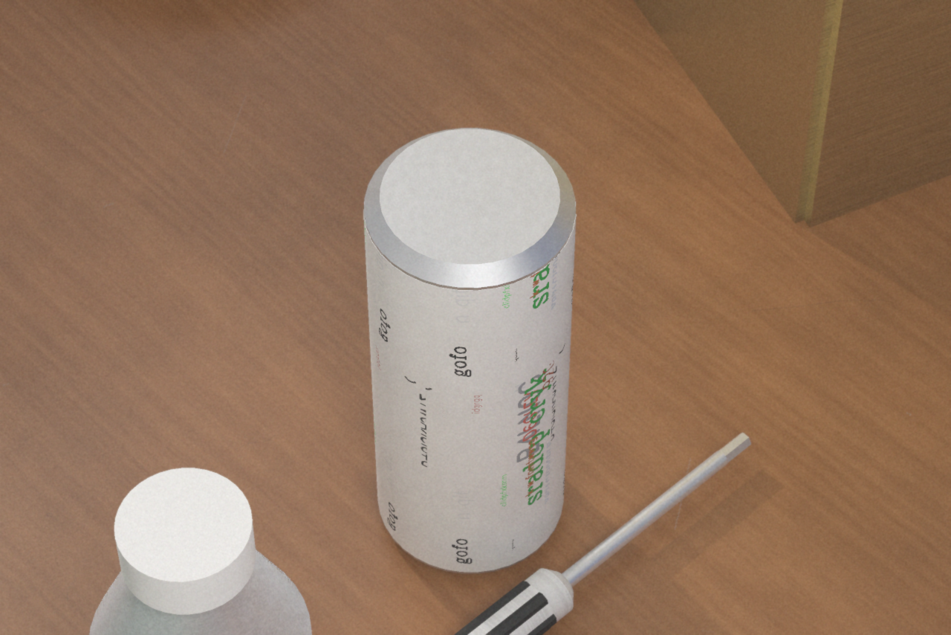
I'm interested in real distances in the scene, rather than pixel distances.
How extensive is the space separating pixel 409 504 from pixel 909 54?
203mm

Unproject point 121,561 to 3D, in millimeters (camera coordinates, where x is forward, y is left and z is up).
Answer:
(589, 77, -53)

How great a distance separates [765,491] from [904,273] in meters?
0.095

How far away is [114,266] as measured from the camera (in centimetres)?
83.2

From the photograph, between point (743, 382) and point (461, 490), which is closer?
point (461, 490)

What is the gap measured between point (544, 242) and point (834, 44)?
0.157 metres

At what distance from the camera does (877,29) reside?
0.783m

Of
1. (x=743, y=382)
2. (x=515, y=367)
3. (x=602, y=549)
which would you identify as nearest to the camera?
(x=515, y=367)

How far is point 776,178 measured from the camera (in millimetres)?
845

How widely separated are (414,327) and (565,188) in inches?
2.01

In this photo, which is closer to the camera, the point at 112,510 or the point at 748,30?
the point at 112,510

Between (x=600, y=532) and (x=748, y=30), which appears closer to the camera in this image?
(x=600, y=532)

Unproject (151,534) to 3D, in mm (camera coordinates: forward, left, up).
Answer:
(588, 70, -47)

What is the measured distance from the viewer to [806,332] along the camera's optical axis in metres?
0.816

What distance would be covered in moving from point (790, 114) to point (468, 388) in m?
0.179

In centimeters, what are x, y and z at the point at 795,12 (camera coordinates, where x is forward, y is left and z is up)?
(79.0, -9.3, 8.9)

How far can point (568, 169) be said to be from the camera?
33.75 inches

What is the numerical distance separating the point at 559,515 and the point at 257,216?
149 mm

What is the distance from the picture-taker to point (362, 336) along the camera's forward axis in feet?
2.675

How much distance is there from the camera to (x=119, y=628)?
60.6 cm

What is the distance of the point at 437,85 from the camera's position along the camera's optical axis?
88.0cm

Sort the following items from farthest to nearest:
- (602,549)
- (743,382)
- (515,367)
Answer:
1. (743,382)
2. (602,549)
3. (515,367)

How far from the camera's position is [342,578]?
761mm
